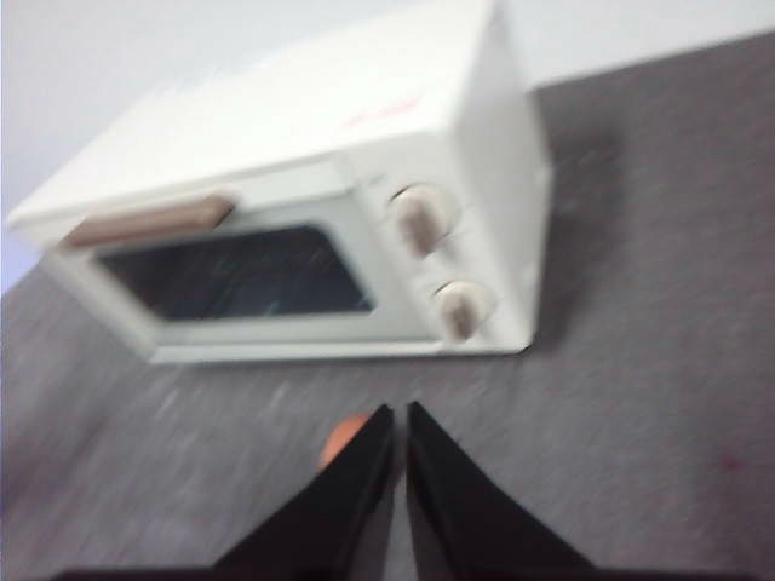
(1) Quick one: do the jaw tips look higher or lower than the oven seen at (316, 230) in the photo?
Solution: lower
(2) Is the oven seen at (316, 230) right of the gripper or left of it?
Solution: left
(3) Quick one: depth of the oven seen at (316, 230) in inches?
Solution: around 13.3 inches
